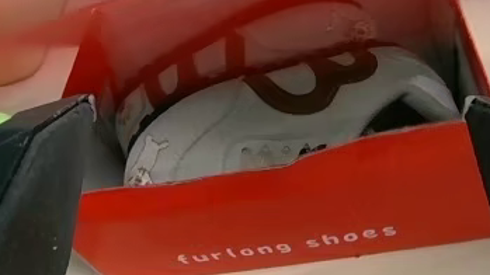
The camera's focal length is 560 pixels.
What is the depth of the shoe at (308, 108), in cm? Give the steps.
Physical span ≈ 15.0 cm
Edges: (130, 155), (437, 75)
Apparent span = √((437 − 130)² + (155 − 75)²) = 317 px
Distance = focal length × physical span / apparent span = 560 × 15.0 / 317 = 26.5 cm
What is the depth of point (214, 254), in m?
0.25
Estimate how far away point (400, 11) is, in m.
0.29
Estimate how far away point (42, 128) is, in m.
0.08
